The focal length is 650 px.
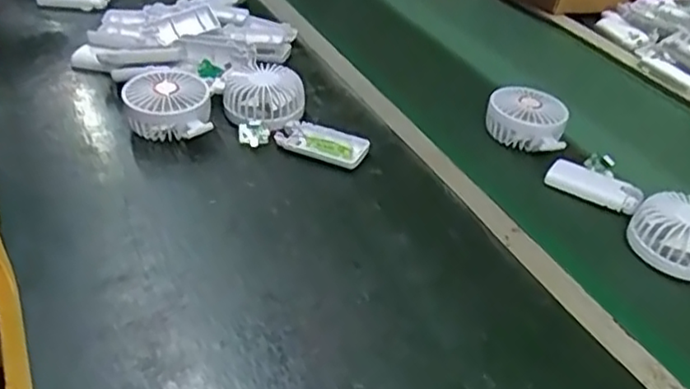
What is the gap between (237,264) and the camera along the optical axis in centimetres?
53.6

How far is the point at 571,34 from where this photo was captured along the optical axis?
3.363 feet

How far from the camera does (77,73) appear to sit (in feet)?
2.543

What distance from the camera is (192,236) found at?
55.9 centimetres

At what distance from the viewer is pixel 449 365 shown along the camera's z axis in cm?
47.6

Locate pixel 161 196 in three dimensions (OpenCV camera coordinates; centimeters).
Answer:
(-17.1, 0.2, 60.9)

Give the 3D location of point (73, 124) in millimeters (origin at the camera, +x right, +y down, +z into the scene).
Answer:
(-287, -74, 689)

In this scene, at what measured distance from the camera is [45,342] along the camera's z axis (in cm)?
46.5

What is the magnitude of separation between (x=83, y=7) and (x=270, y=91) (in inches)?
15.84

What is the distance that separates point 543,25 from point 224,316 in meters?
0.781

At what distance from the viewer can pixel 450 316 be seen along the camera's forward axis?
515mm

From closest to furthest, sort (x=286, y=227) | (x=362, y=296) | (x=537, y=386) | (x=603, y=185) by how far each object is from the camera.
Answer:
(x=537, y=386)
(x=362, y=296)
(x=286, y=227)
(x=603, y=185)

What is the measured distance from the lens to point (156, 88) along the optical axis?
66.9 centimetres

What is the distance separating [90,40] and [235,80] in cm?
21.3

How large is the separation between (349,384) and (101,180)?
329 mm

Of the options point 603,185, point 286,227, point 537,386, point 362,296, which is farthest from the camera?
point 603,185

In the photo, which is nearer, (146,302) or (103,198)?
(146,302)

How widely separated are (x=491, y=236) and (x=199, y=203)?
267 mm

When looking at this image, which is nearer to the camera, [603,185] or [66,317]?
[66,317]

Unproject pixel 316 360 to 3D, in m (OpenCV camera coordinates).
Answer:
(-0.021, 0.121, 0.475)

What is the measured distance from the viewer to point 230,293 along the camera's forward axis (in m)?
0.513

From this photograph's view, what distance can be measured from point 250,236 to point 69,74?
0.371m

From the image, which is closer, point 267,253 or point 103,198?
point 267,253
